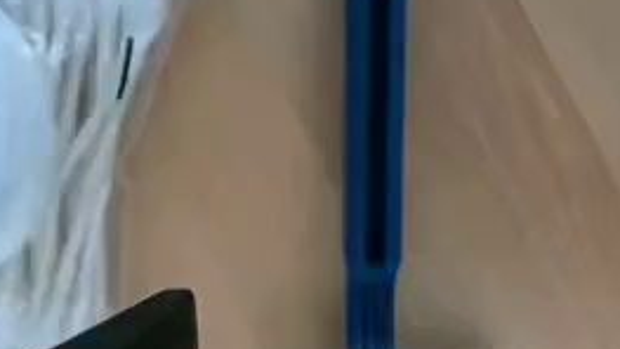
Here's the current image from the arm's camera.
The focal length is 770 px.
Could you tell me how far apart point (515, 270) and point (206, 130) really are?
2.4 in

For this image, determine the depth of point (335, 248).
5.5 in

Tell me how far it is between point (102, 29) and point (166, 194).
1.2 in

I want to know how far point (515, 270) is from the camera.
5.3 in

